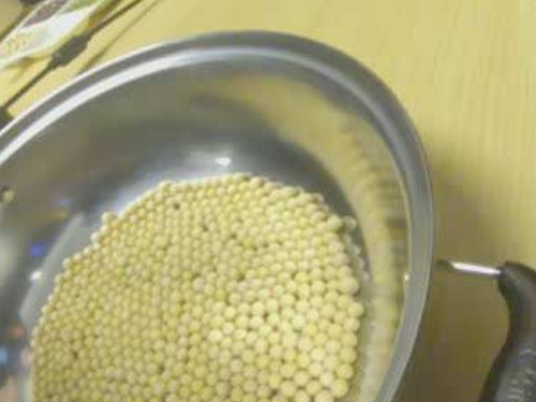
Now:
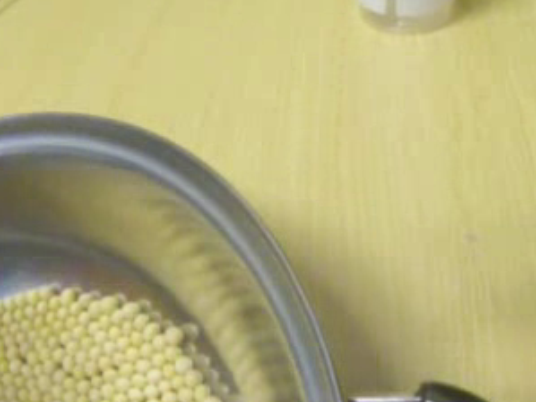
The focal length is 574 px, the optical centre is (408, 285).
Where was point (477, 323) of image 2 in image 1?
out of view
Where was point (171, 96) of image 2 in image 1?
[347, 43]
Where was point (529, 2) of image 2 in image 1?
out of view
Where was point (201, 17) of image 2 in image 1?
out of view
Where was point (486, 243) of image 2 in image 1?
out of view
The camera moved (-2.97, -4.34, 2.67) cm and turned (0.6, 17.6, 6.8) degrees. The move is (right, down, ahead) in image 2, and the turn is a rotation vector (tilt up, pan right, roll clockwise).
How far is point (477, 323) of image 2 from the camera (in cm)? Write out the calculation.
In image 1: out of view, so can't triangulate
Estimated depth ~ 22.5 cm
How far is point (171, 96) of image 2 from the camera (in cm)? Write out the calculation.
In image 1: (347, 43)
Lens distortion: too large to triangulate
Estimated depth ~ 29.2 cm
